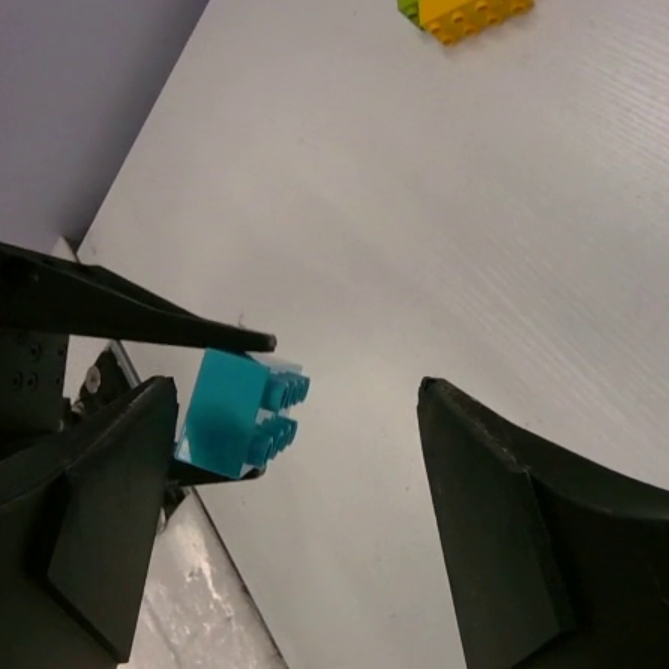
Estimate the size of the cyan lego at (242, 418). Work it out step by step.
True size ≈ 3.3 cm
Opposite edges: (226, 476), (259, 361)
Apparent size = sqrt((259 - 226)^2 + (476 - 361)^2) = 120 px
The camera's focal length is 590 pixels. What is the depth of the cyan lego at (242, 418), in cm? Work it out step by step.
Distance = focal length * true size / apparent size = 590 * 3.3 / 120 = 16.2 cm
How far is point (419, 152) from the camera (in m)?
0.410
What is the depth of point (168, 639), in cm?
52.5
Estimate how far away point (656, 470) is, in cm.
29.6
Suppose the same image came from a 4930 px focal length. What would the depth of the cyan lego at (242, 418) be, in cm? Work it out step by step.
Distance = focal length * true size / apparent size = 4930 * 3.3 / 120 = 135.6 cm
